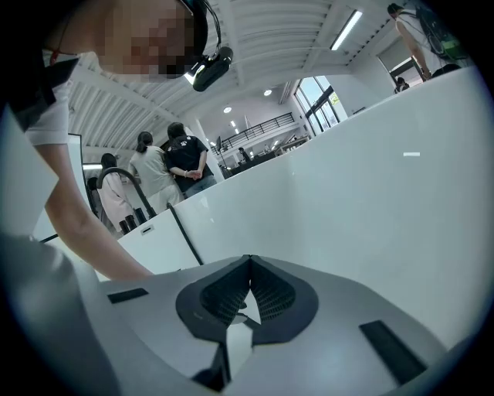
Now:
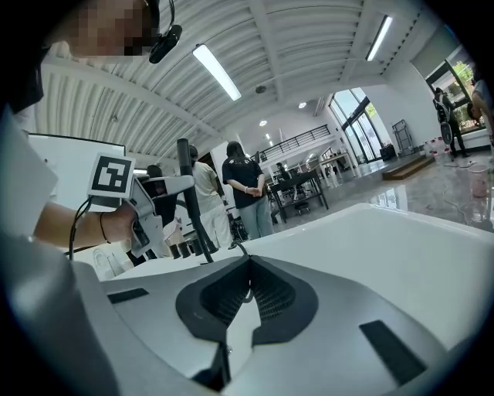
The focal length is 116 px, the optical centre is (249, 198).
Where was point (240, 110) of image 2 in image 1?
[200, 94]
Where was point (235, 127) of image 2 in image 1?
[195, 112]
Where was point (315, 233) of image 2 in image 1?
[237, 182]
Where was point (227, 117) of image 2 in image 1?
[187, 102]
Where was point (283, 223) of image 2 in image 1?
hidden
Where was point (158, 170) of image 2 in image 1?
[113, 160]
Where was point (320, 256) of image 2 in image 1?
[246, 205]
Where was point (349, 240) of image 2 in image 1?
[273, 186]
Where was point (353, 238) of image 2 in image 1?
[277, 185]
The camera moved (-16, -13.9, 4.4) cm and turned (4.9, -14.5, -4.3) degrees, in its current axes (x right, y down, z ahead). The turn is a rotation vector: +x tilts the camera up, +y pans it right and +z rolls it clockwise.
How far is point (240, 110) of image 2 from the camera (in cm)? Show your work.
In image 1: (200, 94)
Lens distortion: too large to triangulate
Depth by eye ≈ 240.4 cm
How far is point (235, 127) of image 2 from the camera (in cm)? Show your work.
In image 1: (195, 112)
Lens distortion: too large to triangulate
Depth by eye ≈ 278.4 cm
